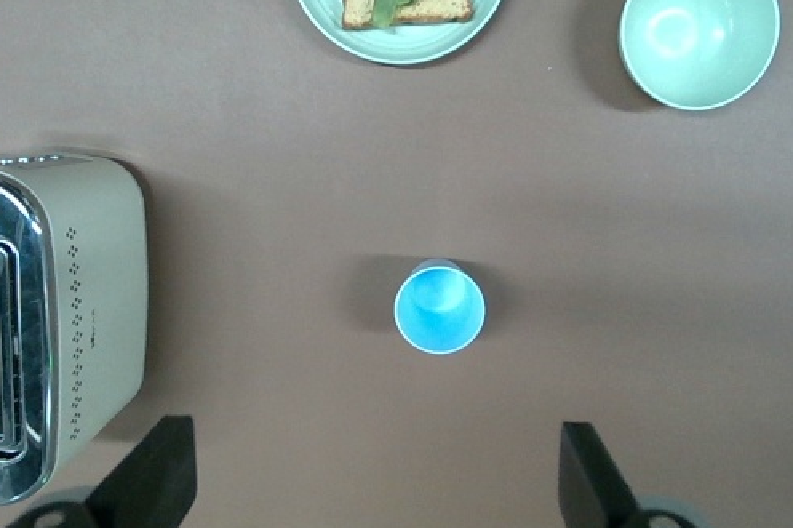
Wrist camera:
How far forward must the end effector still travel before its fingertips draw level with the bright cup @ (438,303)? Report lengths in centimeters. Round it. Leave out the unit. 43
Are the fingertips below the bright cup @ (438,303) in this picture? yes
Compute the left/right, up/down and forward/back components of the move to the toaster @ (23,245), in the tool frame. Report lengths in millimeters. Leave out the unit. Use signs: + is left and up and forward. [261, 23, 260]
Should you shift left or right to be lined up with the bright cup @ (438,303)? right
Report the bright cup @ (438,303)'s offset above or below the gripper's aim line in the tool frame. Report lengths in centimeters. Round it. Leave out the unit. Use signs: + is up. -5
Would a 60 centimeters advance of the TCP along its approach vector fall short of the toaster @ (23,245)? no
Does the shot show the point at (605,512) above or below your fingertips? below
